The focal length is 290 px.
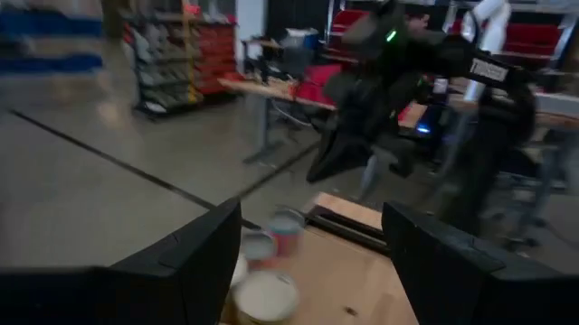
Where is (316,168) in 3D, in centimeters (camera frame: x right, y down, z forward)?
(3.3, 0.4, 39.2)

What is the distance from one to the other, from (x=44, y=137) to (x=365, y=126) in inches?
150.50

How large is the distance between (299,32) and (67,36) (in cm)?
354.4

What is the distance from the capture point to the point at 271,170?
2.94 m

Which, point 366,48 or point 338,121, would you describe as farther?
point 338,121

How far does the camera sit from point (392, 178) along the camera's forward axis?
3.03m

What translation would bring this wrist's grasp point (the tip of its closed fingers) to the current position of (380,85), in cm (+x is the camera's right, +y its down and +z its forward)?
(10.5, -12.2, 26.6)

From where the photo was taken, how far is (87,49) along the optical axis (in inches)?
182.81

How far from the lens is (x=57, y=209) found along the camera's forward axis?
206.6cm

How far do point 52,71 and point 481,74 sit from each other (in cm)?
561.5

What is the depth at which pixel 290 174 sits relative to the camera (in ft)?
9.42

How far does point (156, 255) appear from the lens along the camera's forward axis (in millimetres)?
64

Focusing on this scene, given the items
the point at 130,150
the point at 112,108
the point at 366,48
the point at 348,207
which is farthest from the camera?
the point at 112,108

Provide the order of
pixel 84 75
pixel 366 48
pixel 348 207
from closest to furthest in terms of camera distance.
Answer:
1. pixel 366 48
2. pixel 348 207
3. pixel 84 75

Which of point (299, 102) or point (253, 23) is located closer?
point (299, 102)

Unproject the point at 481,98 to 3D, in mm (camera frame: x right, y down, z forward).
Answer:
(358, -125, 546)

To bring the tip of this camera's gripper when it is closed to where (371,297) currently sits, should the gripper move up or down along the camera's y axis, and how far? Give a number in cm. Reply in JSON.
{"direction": "down", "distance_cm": 26.7}

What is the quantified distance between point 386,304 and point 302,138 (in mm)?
3243

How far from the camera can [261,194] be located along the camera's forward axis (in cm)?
251.7

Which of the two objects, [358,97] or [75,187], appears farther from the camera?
[75,187]

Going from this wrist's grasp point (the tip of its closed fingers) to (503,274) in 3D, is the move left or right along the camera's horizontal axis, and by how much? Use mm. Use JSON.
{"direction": "right", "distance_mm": 32}

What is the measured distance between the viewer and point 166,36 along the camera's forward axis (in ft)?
12.53

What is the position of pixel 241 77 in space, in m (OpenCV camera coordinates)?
(-0.513, -0.902, 2.993)

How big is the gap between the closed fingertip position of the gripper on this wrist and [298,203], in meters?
2.35

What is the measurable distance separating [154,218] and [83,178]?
895 mm

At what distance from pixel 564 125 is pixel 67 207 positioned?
3332 mm

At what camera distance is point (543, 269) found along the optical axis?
60 mm
